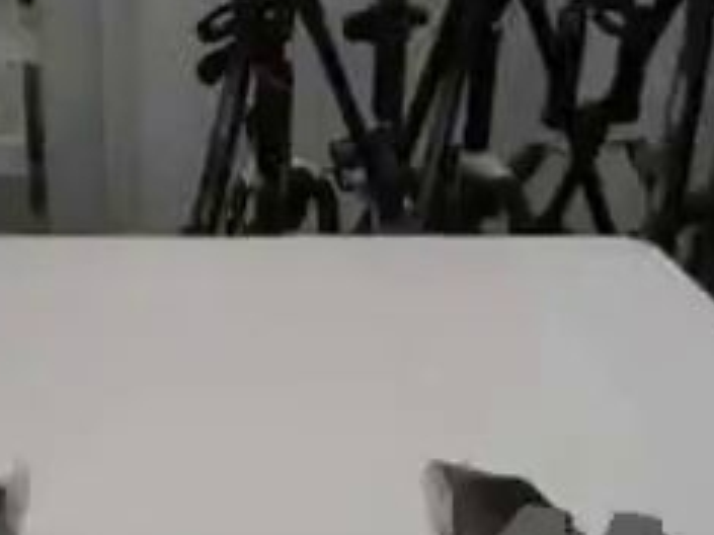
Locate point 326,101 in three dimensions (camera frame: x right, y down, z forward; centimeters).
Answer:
(-5.2, -25.0, 154.2)

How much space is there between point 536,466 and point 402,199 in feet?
2.757

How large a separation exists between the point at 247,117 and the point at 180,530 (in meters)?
0.793

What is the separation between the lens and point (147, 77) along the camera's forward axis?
5.184 feet

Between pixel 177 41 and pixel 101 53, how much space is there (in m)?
0.134

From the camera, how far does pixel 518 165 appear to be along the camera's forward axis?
4.560ft

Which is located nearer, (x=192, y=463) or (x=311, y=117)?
(x=192, y=463)

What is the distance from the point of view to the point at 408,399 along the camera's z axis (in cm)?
49.1

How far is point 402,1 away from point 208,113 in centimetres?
53.4

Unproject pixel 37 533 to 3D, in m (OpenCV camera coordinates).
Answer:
(-0.124, 0.103, 0.375)

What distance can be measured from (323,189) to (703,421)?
2.538 ft

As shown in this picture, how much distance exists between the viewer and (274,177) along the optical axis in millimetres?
1138

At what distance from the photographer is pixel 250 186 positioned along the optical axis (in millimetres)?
1182

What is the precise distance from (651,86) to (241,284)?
3.943ft

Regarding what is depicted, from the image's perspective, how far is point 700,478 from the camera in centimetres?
44.5

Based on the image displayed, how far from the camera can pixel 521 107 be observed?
1.619 meters

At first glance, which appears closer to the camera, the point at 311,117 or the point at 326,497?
the point at 326,497

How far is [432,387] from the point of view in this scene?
0.502m

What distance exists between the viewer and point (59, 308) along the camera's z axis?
55.4 centimetres

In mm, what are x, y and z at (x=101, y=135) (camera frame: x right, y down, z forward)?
(-394, -203, 1511)
